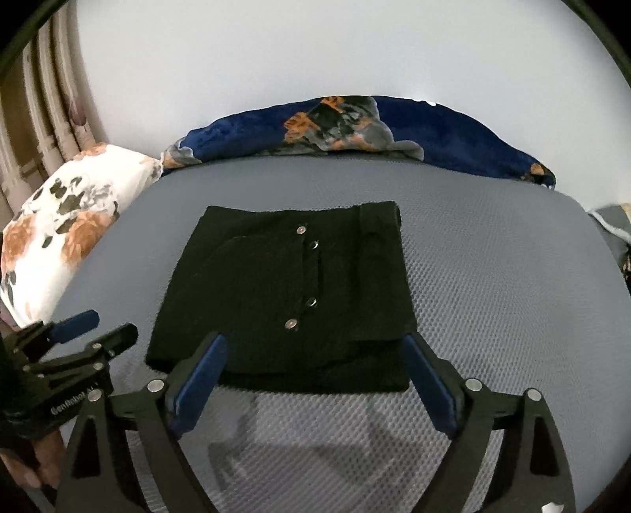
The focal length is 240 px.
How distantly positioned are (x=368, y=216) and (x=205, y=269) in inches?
7.37

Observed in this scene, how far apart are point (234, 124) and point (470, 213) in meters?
0.514

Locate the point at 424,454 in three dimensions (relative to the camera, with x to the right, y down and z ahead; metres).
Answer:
(0.090, 0.152, 0.139)

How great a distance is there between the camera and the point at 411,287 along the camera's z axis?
0.245 meters

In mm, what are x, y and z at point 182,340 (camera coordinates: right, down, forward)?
(-130, 72, 209)

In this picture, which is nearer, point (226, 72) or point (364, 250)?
point (364, 250)

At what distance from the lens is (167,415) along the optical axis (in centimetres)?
5.9

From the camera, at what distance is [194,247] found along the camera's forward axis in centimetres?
28.4

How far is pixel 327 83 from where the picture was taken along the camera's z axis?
431mm

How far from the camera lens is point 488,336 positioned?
19.3 cm

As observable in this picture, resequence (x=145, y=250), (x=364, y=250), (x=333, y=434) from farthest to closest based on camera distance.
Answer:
(x=145, y=250) > (x=364, y=250) > (x=333, y=434)

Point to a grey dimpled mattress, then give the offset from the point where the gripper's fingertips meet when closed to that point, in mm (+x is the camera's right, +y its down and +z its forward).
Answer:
(493, 284), offset (211, -17, 100)

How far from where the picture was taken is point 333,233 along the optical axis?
0.810 feet

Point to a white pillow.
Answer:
[67, 233]

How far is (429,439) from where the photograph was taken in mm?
147

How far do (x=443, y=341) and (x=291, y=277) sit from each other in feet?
0.523

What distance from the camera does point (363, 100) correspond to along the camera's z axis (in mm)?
397

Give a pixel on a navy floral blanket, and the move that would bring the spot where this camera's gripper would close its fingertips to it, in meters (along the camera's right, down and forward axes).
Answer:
(434, 134), offset (0.231, -0.291, 0.244)

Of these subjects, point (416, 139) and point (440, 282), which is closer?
point (440, 282)

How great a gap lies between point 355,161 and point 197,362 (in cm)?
46.4
